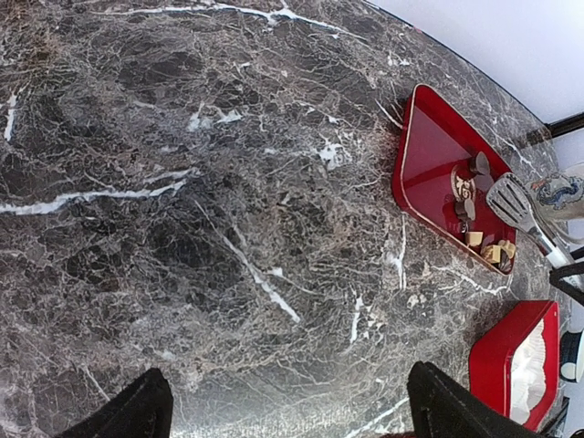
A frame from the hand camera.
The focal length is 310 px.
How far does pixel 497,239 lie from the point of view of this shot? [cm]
35.8 cm
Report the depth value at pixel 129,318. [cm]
18.1 cm
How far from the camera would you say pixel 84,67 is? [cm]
19.0 cm
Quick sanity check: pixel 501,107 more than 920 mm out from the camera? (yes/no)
no
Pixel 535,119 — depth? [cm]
53.2 cm
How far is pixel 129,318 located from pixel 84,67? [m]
0.192 m
